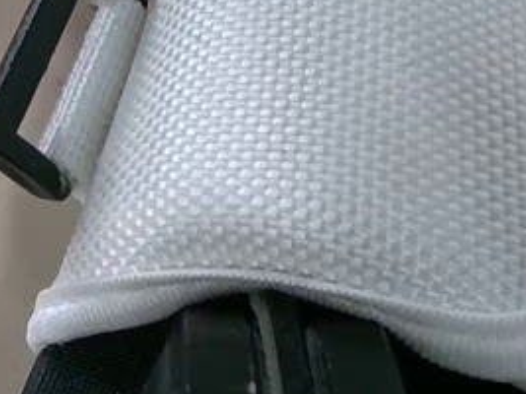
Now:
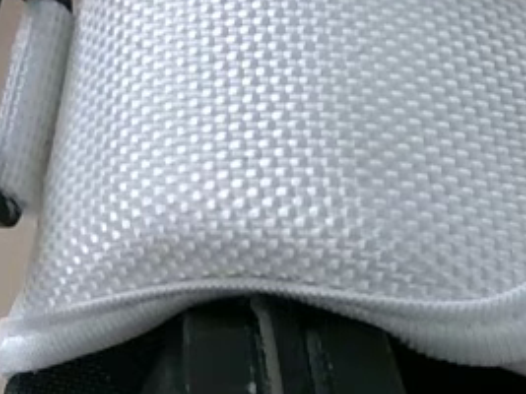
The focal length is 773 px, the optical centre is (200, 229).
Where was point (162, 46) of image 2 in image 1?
moved
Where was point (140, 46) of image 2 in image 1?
moved
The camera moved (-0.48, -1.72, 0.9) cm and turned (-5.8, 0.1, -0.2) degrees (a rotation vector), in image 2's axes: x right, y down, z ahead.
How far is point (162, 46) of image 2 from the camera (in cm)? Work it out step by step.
Match in image 1: it moved, so can't triangulate
Depth: about 7.5 cm
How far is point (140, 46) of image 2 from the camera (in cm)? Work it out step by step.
Match in image 1: it moved, so can't triangulate
Depth: about 7.7 cm
